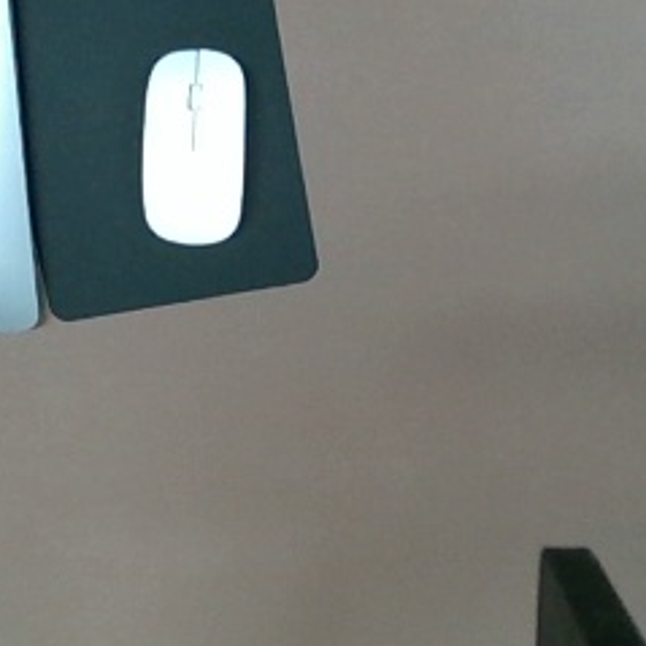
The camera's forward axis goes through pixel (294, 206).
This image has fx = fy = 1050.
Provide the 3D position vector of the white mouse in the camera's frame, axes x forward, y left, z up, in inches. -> [23.6, 2.3, 2.2]
